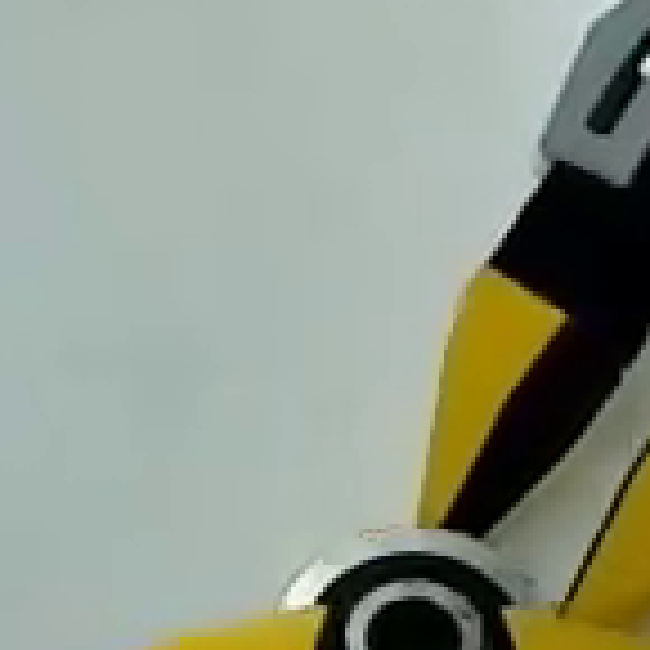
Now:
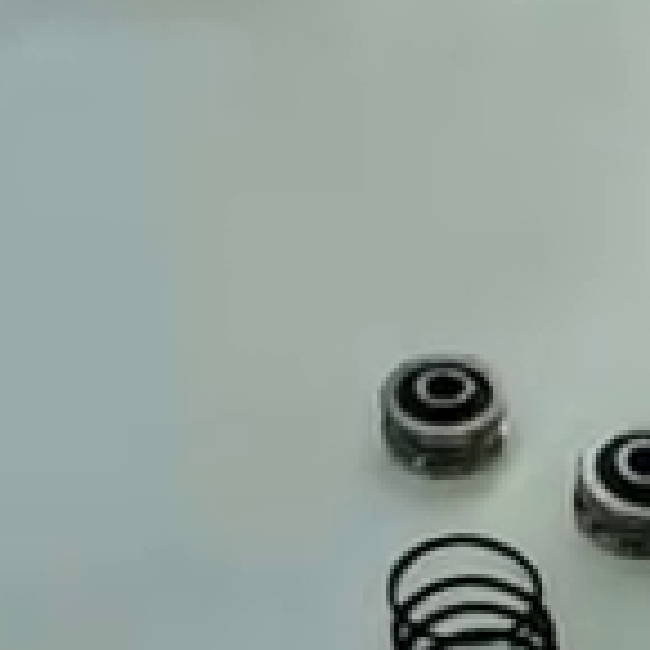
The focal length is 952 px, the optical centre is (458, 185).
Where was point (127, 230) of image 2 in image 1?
out of view
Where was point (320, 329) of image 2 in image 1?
[145, 404]
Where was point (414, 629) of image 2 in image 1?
out of view
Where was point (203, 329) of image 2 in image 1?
out of view
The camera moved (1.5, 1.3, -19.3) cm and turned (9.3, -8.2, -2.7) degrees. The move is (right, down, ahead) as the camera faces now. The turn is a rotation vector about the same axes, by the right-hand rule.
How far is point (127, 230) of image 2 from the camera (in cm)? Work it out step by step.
In image 1: out of view, so can't triangulate
Depth by eye: about 43.9 cm
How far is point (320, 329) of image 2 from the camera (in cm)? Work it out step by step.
In image 1: (145, 404)
Lens distortion: too large to triangulate
Depth by eye: about 37.0 cm
